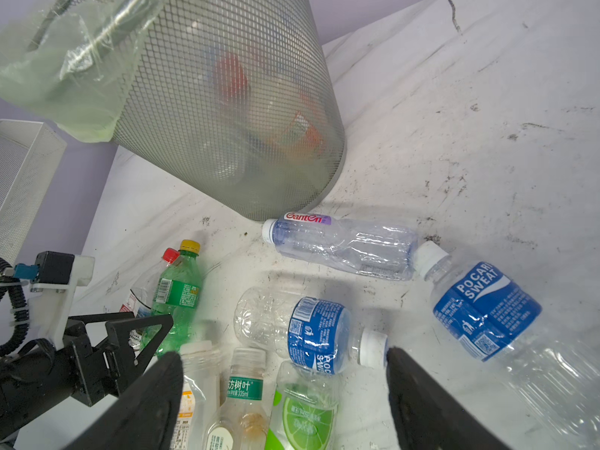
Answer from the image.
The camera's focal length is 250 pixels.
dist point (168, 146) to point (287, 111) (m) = 0.108
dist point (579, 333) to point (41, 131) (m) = 0.808
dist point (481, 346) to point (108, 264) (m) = 0.647
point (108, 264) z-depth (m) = 0.529
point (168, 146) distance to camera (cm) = 19.9
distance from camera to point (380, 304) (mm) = 291
